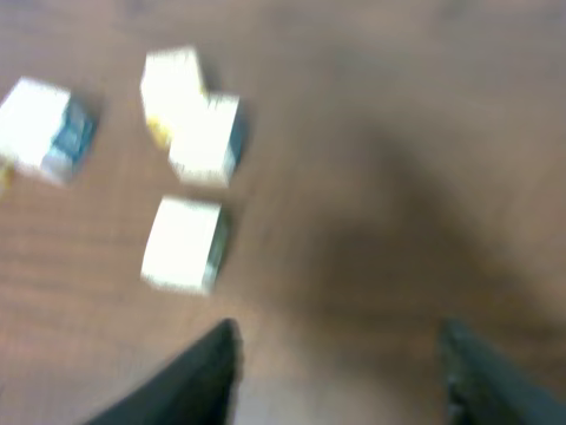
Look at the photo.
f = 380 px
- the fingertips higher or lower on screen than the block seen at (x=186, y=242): lower
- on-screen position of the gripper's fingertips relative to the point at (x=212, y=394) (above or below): above
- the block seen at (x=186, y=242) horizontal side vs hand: left
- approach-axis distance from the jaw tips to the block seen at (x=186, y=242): 10cm
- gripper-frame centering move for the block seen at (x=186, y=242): 8cm to the left, 3cm down
